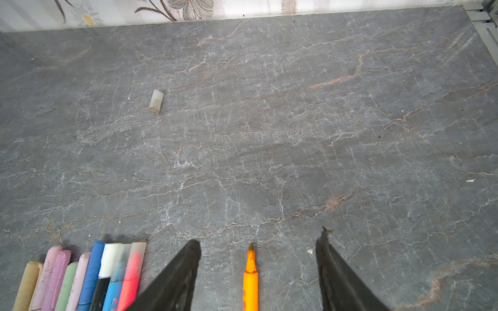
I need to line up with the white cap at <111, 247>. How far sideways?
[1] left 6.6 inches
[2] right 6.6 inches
[1]
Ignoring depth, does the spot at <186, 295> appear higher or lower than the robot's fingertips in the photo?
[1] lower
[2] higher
[1]
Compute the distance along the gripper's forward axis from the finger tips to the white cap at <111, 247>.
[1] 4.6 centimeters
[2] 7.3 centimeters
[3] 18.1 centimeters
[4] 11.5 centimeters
[2]
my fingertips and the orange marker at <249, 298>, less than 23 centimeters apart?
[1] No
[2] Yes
[2]
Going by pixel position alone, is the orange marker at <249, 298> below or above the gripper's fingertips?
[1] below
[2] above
[1]
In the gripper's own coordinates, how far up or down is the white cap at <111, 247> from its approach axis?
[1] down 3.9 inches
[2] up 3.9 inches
[1]
